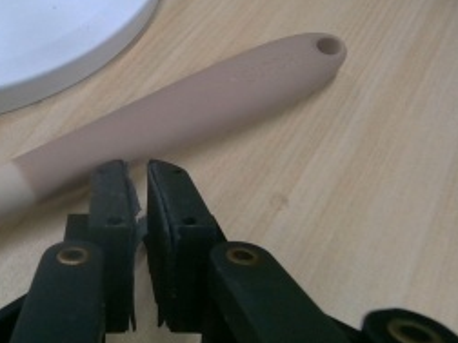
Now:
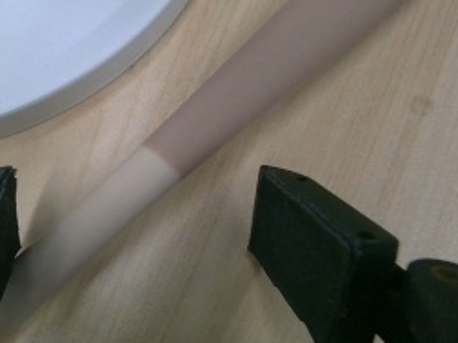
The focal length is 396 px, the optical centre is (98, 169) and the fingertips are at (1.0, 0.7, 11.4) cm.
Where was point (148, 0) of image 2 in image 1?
[66, 48]
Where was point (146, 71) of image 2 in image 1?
[50, 109]
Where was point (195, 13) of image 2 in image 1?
[110, 74]
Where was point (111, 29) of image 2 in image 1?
[25, 62]
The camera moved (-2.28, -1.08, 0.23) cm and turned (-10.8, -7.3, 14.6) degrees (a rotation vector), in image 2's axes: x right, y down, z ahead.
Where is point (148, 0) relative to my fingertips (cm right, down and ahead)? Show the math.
Match in image 1: (66, 48)
Lens distortion: small
With the camera's turn undone = (66, 48) rotated by (10.8, 7.3, -14.6) degrees = (74, -31)
Parallax in x = 74 − 148 = -74 px
Pixels from centre = 74 − 98 = -24 px
Depth = (focal length × move right − pixels from centre × move ahead) ÷ parallax = (396 × (-2.28) − (-24) × 0.23) ÷ (-74) = (-902.88 − (-5.52)) ÷ (-74) = -897.36 ÷ (-74) = 12.1 cm
Right of the camera = (x − centre x) × depth ÷ focal length = (148 − 98) × 12.1 ÷ 396 = 1.5 cm
Down from the camera = (y − centre y) × depth ÷ focal length = (0 − 169) × 12.1 ÷ 396 = -5.2 cm
From the fingertips = (right, down, depth) − fingertips = (1.5, -5.2, 12.1) − (1.0, 0.7, 11.4) = (0.5, -5.9, 0.7) cm
Between the fingers? no
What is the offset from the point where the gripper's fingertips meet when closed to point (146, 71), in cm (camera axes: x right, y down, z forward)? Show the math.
Match in image 1: (50, 109)
Lens distortion: small
With the camera's turn undone = (50, 109) rotated by (10.8, 7.3, -14.6) degrees = (76, 40)
Parallax in x = 76 − 146 = -70 px
Pixels from centre = 76 − 98 = -22 px
Depth = (focal length × move right − pixels from centre × move ahead) ÷ parallax = (396 × (-2.28) − (-22) × 0.23) ÷ (-70) = (-902.88 − (-5.06)) ÷ (-70) = -897.82 ÷ (-70) = 12.8 cm
Right of the camera = (x − centre x) × depth ÷ focal length = (146 − 98) × 12.8 ÷ 396 = 1.6 cm
Down from the camera = (y − centre y) × depth ÷ focal length = (71 − 169) × 12.8 ÷ 396 = -3.2 cm
From the fingertips = (right, down, depth) − fingertips = (1.6, -3.2, 12.8) − (1.0, 0.7, 11.4) = (0.6, -3.9, 1.4) cm
Between the fingers? no
